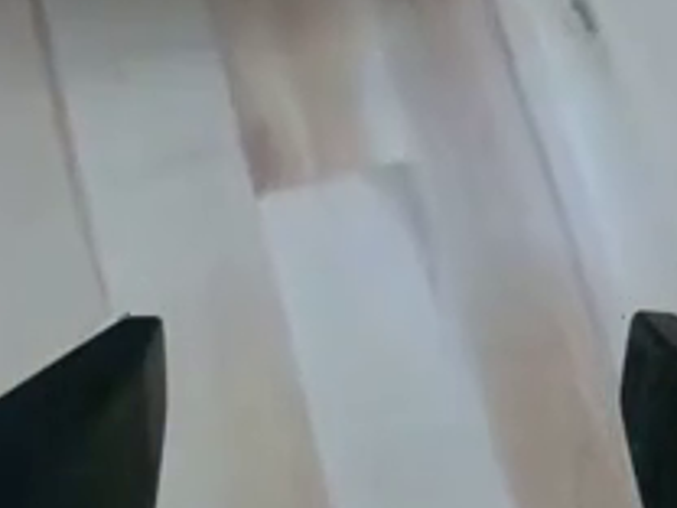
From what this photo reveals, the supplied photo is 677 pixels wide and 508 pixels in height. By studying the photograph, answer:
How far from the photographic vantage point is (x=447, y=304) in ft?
0.928

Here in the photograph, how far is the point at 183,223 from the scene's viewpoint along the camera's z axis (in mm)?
281

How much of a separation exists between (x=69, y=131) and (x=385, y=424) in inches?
4.53

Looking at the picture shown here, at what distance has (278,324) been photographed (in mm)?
279

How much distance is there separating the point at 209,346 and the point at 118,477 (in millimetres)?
192

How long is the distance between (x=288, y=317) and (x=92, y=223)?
5.8 centimetres

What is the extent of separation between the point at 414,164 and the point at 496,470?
83 millimetres

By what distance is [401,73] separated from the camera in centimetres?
29.2

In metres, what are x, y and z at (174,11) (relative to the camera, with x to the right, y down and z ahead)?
(-0.046, -0.068, 0.290)

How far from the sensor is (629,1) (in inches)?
11.78

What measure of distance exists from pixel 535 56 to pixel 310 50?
63mm

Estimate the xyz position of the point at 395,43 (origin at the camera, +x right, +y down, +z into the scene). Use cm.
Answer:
(1.6, -5.9, 29.3)

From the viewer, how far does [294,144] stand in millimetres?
287

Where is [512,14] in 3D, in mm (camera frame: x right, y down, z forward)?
(49, -68, 297)

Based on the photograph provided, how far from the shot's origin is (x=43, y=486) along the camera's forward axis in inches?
2.74

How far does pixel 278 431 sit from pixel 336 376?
0.82 inches

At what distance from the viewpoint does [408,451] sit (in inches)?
10.89

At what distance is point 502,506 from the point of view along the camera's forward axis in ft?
0.906
